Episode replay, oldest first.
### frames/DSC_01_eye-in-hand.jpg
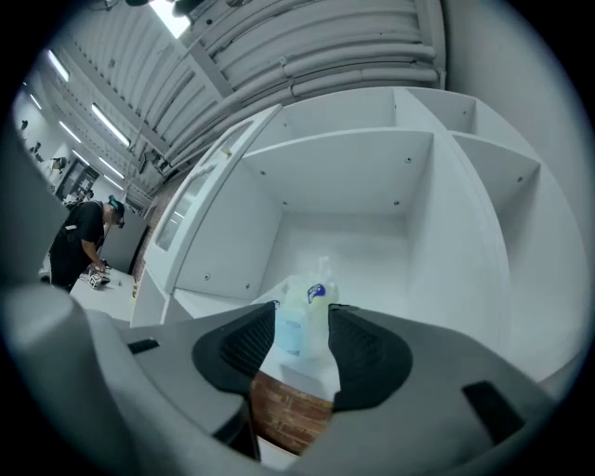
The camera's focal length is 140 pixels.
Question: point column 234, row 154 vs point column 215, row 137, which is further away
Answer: point column 215, row 137

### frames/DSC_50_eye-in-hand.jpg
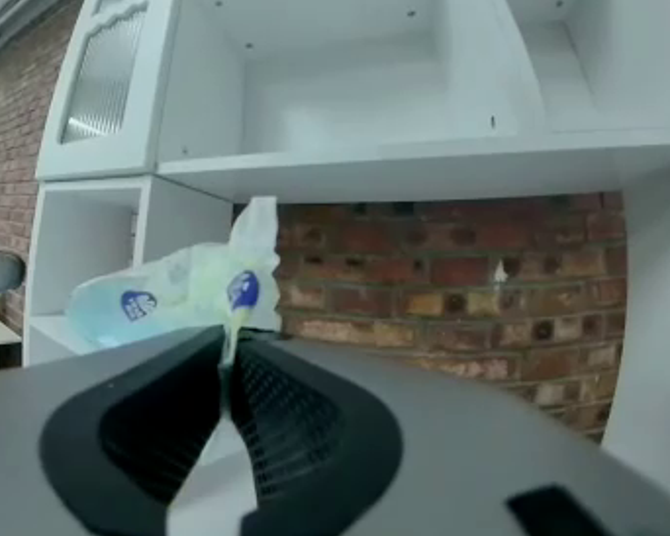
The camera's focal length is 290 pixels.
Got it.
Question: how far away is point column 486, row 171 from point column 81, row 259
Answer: approximately 65.3 centimetres

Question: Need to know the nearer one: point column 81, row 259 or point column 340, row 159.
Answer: point column 340, row 159

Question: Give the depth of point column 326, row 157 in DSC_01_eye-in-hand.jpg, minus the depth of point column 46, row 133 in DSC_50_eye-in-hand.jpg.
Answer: -6.2 centimetres

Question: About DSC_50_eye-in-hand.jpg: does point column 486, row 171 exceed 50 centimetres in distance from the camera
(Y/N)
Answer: N

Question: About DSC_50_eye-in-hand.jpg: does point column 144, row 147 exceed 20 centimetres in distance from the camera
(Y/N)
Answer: Y

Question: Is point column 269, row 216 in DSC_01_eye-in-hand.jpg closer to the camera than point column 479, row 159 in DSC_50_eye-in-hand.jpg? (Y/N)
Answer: N

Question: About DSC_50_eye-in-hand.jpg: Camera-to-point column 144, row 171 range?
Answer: approximately 28.4 centimetres

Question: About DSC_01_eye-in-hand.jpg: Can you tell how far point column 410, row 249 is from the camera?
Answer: approximately 27.5 centimetres

